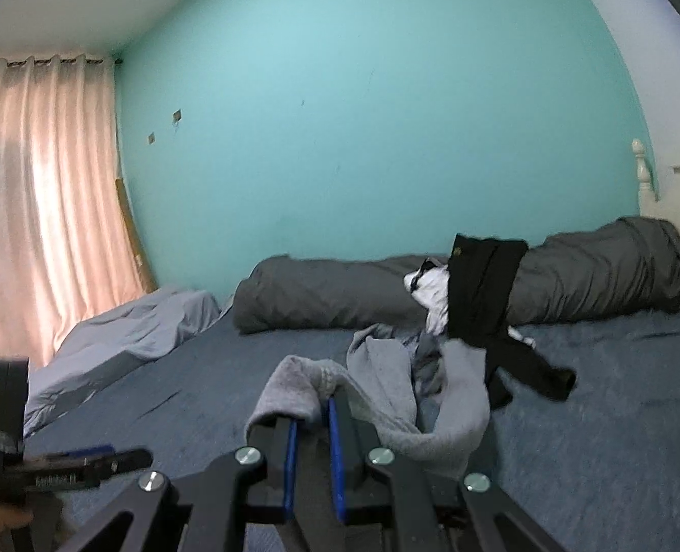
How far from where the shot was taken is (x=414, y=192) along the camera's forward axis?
1155 mm

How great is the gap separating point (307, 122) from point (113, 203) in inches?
51.53

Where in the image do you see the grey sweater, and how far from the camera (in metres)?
[298, 384], 0.103 metres

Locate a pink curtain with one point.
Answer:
(18, 211)

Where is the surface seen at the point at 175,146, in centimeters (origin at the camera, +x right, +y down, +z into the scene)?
(-90.9, -76.9, 148.7)

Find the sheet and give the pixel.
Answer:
(594,450)

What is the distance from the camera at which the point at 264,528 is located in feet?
1.116

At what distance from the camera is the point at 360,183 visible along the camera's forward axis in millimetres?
1222

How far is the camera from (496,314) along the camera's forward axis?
2.635ft

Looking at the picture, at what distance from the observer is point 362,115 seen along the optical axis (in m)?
1.148

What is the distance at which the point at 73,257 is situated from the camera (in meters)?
1.250

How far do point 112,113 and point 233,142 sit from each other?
112.3 centimetres

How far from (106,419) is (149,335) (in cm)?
50.7

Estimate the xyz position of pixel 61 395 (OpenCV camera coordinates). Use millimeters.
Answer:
(-889, 357, 641)

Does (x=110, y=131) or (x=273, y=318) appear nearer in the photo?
(x=273, y=318)

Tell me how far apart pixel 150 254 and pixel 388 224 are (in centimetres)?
152.0

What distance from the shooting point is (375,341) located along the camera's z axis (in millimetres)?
792

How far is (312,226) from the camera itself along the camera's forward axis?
1338mm

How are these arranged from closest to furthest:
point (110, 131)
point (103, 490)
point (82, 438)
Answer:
point (103, 490)
point (82, 438)
point (110, 131)

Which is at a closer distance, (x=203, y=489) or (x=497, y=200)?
(x=203, y=489)
